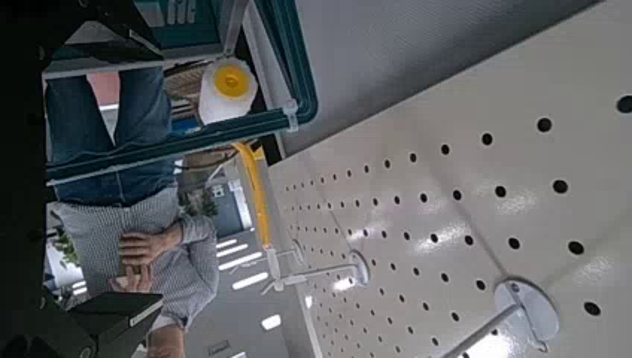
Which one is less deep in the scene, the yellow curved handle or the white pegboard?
white pegboard
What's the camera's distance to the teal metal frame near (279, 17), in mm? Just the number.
175
